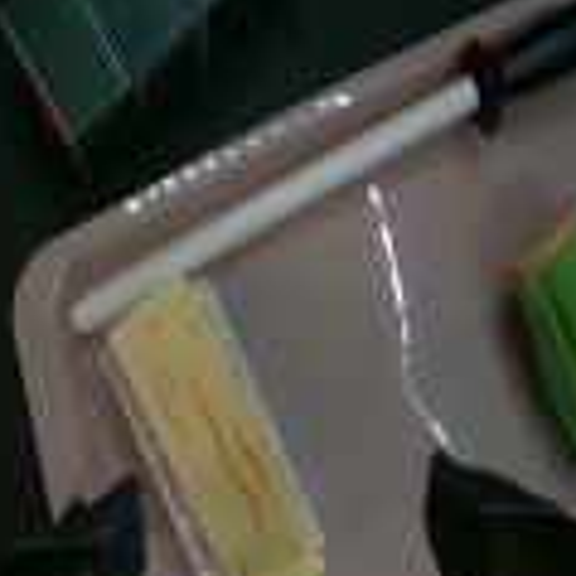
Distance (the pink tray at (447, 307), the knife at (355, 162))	4.7 cm
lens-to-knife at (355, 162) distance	25.2 cm
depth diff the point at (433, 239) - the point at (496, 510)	14.4 cm
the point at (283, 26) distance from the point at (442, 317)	9.2 cm
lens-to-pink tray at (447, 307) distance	25.7 cm
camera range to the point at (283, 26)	27.1 cm
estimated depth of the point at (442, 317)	25.7 cm
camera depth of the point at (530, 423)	25.3 cm
